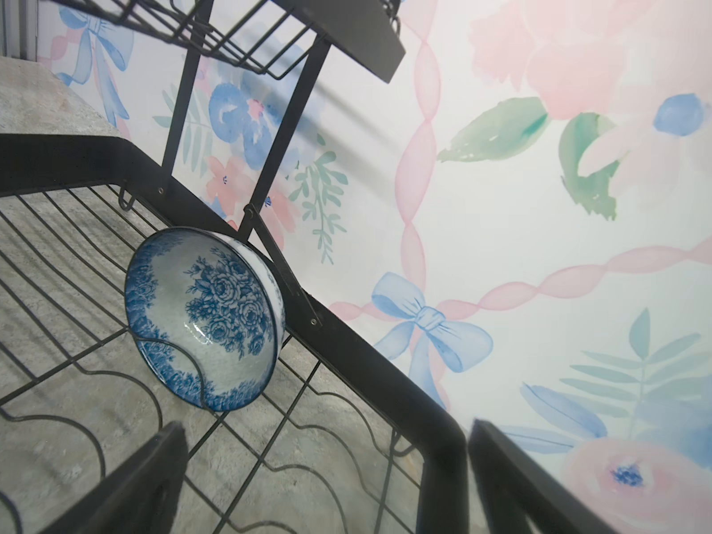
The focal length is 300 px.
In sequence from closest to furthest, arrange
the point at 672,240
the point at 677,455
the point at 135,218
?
1. the point at 672,240
2. the point at 135,218
3. the point at 677,455

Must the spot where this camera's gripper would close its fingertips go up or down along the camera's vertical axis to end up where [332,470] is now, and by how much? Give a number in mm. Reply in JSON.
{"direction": "down", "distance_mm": 95}

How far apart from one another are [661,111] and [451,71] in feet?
0.52

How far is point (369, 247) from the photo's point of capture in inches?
13.90

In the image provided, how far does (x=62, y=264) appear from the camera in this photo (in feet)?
0.74

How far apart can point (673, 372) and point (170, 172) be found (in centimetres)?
50.0

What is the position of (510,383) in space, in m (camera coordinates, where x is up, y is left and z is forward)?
(-0.123, -0.171, 0.351)

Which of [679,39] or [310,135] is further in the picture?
[310,135]

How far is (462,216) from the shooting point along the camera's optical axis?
0.31 metres

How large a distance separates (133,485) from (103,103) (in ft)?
1.76

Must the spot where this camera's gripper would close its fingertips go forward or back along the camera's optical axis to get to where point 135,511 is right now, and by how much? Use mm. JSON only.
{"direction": "back", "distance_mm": 29}

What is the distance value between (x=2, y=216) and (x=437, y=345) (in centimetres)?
41.6

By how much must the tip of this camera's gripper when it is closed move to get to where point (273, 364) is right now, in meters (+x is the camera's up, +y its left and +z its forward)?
(-0.005, 0.041, 0.084)

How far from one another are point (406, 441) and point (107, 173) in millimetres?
381

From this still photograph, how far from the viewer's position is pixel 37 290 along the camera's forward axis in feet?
0.62

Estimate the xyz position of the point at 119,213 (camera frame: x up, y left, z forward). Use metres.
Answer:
(0.053, 0.251, 0.296)

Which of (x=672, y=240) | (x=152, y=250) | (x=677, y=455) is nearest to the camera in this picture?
(x=152, y=250)

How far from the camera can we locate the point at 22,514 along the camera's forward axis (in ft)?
0.43

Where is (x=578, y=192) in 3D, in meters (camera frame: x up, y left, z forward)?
(0.062, -0.194, 0.282)

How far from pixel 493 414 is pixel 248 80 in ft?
1.52

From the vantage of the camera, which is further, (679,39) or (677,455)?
(677,455)

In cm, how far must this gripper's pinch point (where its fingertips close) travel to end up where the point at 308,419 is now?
16.3

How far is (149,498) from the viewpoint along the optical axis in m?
0.07

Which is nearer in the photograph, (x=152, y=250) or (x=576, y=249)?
(x=152, y=250)

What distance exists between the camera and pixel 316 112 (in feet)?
1.07

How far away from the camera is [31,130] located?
30.6cm

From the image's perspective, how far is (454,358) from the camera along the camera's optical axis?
0.36 m
